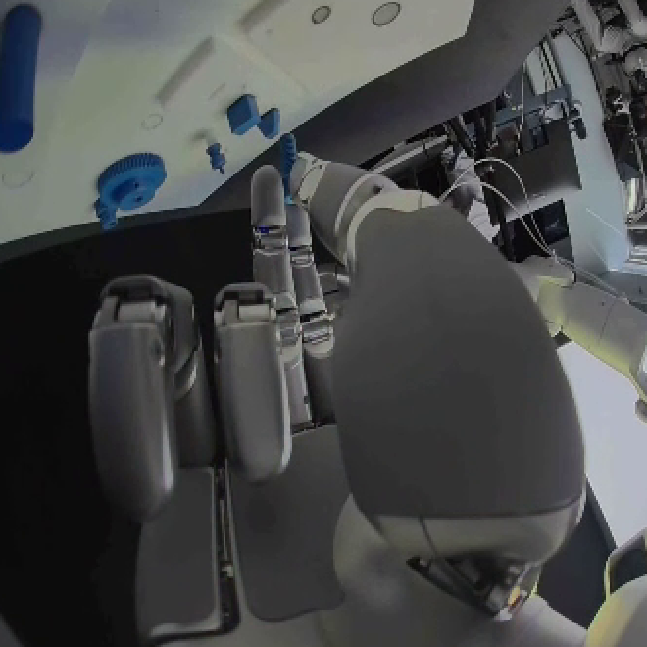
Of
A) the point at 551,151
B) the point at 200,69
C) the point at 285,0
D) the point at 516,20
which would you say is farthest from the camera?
the point at 551,151

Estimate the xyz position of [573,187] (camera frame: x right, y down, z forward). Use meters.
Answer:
(1.338, -0.536, 0.912)

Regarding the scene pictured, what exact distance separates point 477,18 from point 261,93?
219 mm

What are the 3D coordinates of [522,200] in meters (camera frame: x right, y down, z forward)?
(1.058, -0.493, 1.072)

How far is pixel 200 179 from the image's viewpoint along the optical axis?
277 mm

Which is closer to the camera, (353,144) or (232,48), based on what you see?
(232,48)

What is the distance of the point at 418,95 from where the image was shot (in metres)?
0.309

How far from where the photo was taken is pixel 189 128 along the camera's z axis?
17.1 centimetres

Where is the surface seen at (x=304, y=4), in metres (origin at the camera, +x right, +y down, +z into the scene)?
(-0.016, -0.136, 0.099)

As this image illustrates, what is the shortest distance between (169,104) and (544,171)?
160.0 centimetres

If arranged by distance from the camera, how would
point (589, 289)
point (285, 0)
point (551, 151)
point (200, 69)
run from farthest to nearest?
point (551, 151) → point (589, 289) → point (200, 69) → point (285, 0)

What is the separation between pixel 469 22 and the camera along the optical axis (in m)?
0.158

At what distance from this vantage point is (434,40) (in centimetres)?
17.3

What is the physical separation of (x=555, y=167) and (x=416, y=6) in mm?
1487

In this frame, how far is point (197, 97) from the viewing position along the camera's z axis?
0.459ft

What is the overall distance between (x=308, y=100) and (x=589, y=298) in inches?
19.12

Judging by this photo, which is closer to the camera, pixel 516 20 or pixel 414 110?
pixel 516 20

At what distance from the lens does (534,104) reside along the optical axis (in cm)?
85.4

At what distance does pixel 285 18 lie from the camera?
10.5 centimetres

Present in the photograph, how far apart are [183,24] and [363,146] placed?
0.424 m

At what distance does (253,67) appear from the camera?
0.137m

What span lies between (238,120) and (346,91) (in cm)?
12.3

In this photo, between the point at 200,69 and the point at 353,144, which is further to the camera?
the point at 353,144
